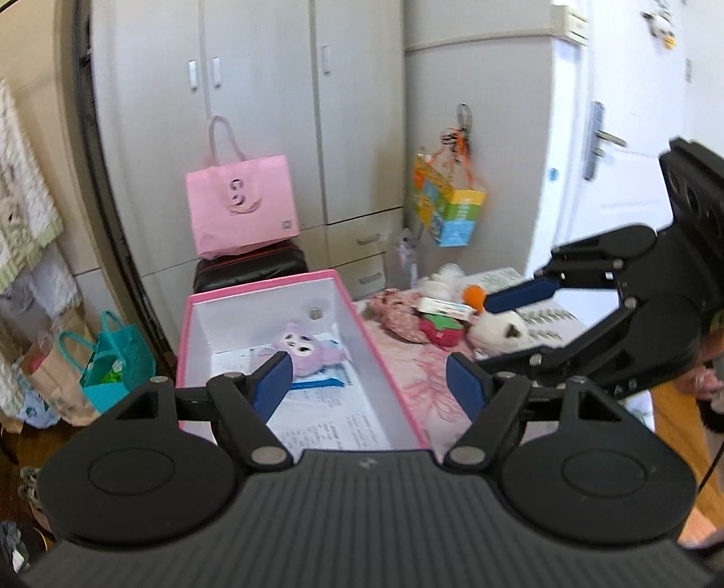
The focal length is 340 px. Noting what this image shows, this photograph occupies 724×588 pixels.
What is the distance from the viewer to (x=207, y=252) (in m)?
0.916

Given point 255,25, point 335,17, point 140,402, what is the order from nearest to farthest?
1. point 140,402
2. point 255,25
3. point 335,17

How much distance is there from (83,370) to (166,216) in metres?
0.601

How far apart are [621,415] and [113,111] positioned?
1.157 m

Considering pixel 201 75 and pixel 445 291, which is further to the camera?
pixel 201 75

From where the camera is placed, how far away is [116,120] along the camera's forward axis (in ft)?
2.341

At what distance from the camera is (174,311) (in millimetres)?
1100

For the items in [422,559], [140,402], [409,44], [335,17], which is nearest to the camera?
[422,559]

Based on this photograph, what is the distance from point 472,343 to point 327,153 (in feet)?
2.907

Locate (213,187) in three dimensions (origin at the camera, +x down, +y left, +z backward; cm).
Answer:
(-27.1, 45.1, -90.7)

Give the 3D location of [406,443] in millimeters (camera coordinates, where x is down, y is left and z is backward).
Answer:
(157, -39, -294)

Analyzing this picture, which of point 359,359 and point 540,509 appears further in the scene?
point 359,359

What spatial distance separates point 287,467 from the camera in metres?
0.055

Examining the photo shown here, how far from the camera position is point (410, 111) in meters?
1.193

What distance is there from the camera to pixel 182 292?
108.4cm

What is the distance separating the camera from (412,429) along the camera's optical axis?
0.271m

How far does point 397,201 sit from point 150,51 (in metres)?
1.089

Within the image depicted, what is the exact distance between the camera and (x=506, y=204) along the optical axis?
2.838 feet

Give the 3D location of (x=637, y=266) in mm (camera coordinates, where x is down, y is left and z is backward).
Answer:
(-8, -164, -156)

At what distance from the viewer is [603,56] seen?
572mm

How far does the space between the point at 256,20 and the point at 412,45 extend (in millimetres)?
588

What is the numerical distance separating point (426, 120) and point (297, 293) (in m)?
0.935
